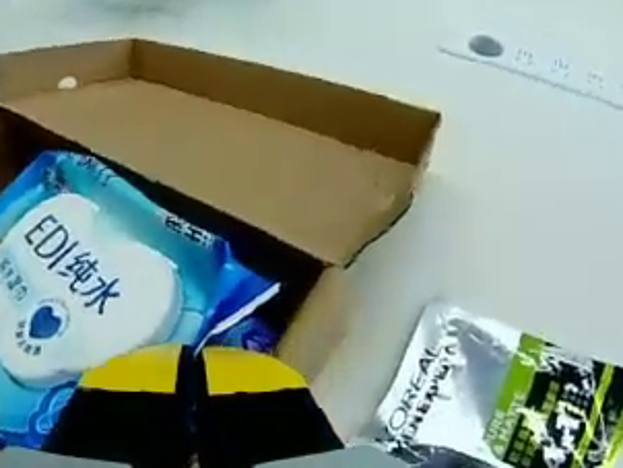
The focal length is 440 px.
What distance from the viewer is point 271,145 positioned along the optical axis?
0.276 m

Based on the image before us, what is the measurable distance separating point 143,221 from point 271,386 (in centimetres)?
9.7

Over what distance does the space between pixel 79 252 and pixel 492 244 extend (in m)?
0.243

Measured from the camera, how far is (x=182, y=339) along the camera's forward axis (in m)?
0.131

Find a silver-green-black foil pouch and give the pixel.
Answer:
[520, 425]

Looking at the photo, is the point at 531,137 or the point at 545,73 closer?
the point at 531,137

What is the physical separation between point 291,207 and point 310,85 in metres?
0.138

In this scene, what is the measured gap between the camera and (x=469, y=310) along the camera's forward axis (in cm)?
24.9

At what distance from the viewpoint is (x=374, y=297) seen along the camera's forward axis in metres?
0.259

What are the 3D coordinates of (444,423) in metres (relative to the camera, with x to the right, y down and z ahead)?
(0.077, 0.103, 0.212)

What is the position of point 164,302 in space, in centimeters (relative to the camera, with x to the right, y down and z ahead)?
(-4.7, 2.3, 13.6)

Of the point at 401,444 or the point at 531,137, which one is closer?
the point at 401,444

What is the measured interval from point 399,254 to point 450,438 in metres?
0.119

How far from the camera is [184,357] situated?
0.107 metres

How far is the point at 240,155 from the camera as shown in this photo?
0.249m

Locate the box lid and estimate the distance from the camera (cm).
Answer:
[242, 145], 26.6 cm

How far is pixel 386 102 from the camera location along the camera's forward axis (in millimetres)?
287

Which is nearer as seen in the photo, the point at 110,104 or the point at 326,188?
the point at 326,188

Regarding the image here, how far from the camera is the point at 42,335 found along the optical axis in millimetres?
134
